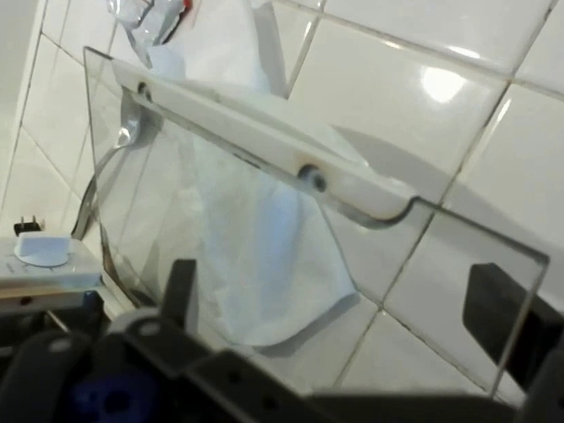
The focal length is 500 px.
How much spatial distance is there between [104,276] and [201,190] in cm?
11.3

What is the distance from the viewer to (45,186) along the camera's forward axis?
531 millimetres

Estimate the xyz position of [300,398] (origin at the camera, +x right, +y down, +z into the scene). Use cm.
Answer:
(0.3, 3.2, 8.8)

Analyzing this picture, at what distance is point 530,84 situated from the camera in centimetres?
21.0

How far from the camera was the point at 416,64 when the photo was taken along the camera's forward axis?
243 millimetres

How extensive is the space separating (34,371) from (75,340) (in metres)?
0.012

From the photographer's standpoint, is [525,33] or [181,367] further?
[525,33]

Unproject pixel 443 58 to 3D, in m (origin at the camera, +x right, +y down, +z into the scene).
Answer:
(0.071, -0.068, 0.234)

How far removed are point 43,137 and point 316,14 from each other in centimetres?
38.1

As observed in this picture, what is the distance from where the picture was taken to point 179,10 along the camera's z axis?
364mm

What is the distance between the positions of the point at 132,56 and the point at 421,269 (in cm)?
30.4

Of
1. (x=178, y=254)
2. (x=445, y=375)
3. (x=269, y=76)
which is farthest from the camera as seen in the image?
(x=178, y=254)

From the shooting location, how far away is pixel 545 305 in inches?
5.23

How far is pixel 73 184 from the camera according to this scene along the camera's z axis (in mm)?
483

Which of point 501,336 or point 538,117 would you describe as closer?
point 501,336

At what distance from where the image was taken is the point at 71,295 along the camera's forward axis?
1.118 ft

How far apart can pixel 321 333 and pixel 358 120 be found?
114 mm

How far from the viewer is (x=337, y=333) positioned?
26.6cm

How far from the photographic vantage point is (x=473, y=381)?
219mm

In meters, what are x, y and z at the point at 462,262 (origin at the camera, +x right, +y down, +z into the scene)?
(0.077, 0.022, 0.224)

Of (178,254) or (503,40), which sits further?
(178,254)

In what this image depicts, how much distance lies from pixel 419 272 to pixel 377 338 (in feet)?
0.131

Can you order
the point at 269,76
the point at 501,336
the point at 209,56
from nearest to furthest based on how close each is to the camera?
1. the point at 501,336
2. the point at 269,76
3. the point at 209,56
